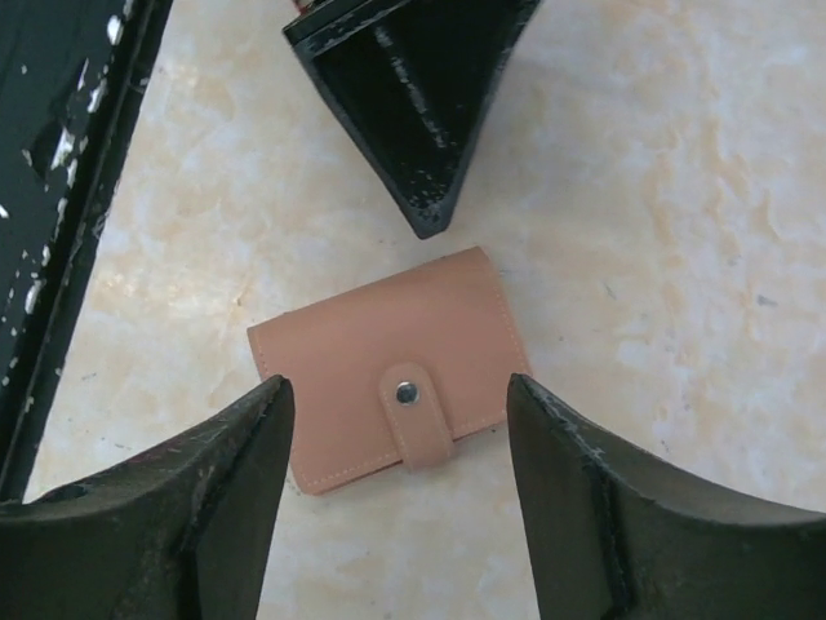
What's the distance between the gripper's fingertips and the card holder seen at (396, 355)?
[A] 37cm [B] 8cm [C] 4cm [D] 17cm
=> [B]
